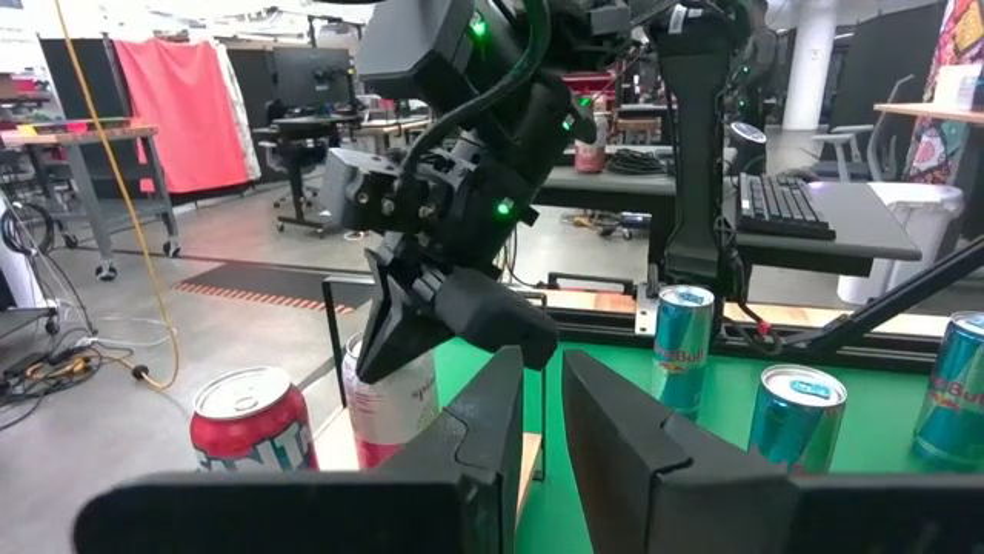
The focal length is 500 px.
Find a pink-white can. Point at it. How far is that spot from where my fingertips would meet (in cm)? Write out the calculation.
Where the fingertips would meet: at (542, 368), depth ≈ 11.0 cm
Pink-white can: at (386, 423), depth ≈ 37.0 cm
Ahead = object depth - fingertip depth = 37.0 - 11.0 = 26.0 cm
Right of the fingertips ≈ -9.2 cm
Down from the fingertips ≈ 8.7 cm
Straight-line distance = sqrt(ahead^2 + right^2 + down^2) = sqrt(26.0^2 + (-9.2)^2 + 8.7^2) = 28.9 cm
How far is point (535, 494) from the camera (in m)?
0.431
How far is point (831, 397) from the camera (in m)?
0.328
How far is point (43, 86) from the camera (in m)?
4.233
